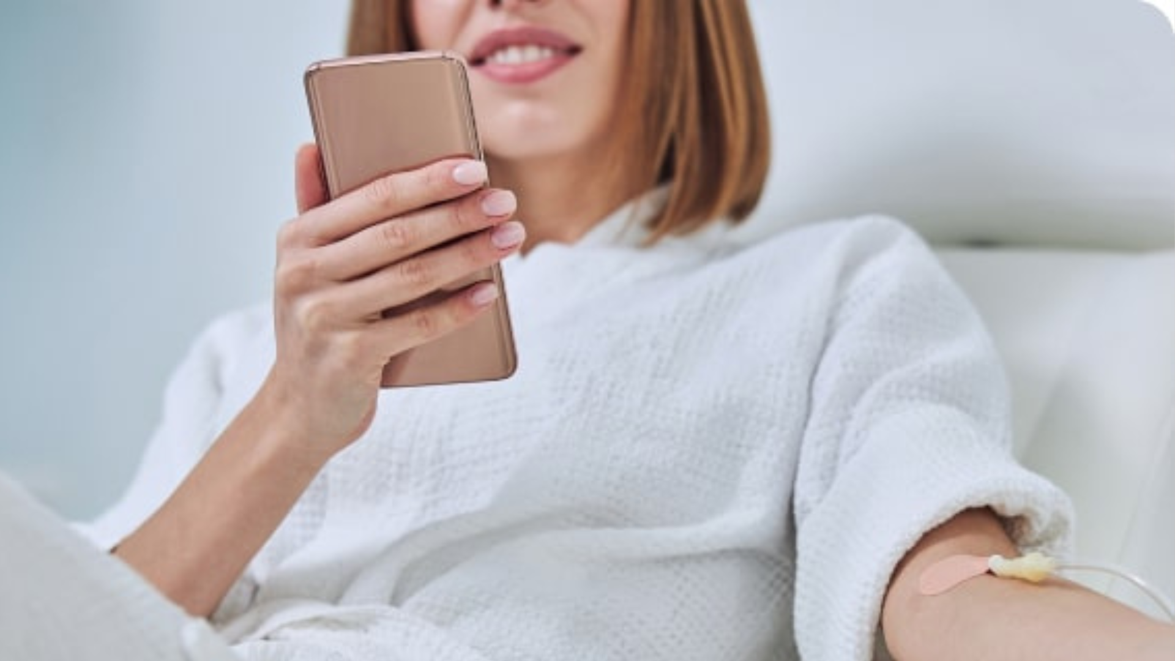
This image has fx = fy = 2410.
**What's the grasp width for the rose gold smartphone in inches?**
2.7

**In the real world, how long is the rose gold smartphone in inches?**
5.9

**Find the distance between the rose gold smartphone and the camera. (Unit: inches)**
42.0

